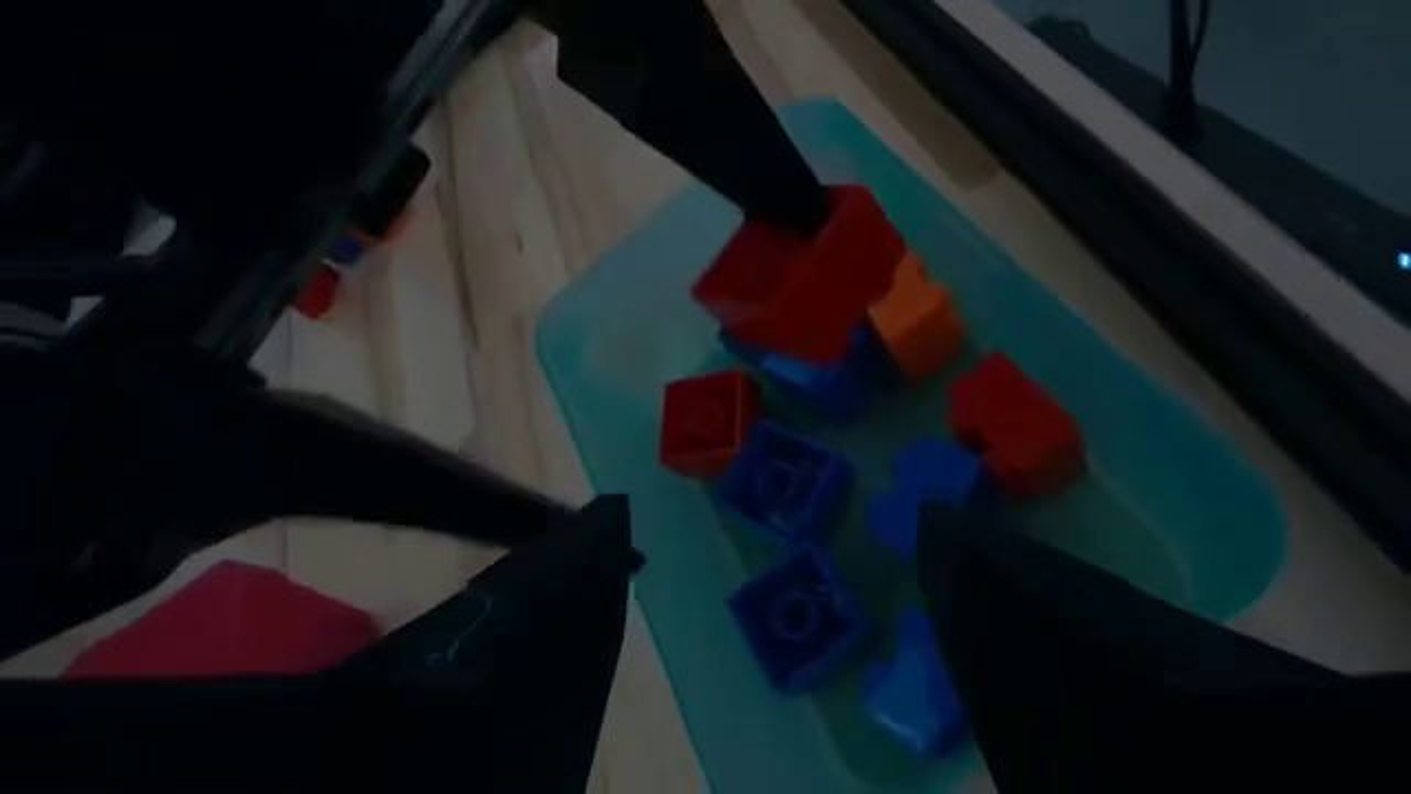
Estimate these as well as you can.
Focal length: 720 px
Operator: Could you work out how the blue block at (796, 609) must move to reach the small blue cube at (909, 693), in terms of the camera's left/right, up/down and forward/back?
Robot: 0.023 metres right; 0.010 metres down; 0.036 metres back
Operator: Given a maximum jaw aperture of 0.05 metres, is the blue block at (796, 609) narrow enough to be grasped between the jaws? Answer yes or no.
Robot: Yes
